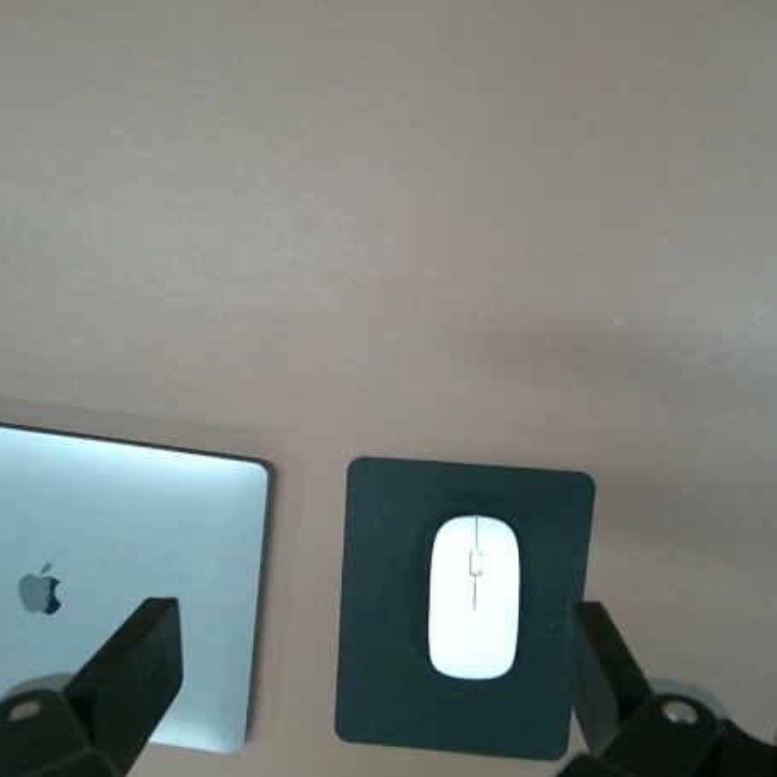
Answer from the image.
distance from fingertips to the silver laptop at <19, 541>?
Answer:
approximately 38.9cm
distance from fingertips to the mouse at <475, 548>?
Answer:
approximately 27.1cm
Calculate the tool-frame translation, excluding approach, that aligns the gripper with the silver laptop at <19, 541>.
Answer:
left: 26.2cm, down: 6.9cm
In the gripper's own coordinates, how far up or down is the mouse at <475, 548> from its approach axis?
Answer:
down: 6.5cm
